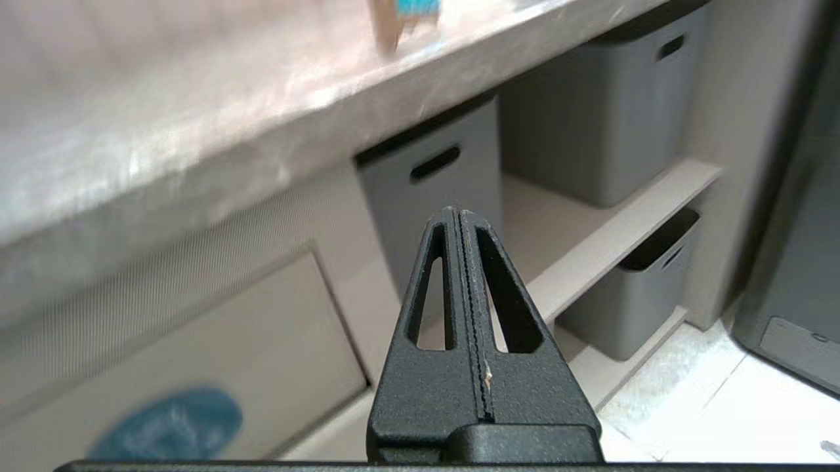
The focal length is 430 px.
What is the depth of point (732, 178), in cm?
79.7
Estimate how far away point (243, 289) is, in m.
0.31
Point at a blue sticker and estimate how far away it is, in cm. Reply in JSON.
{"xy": [182, 428], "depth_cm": 33.4}
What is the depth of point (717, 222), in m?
0.86
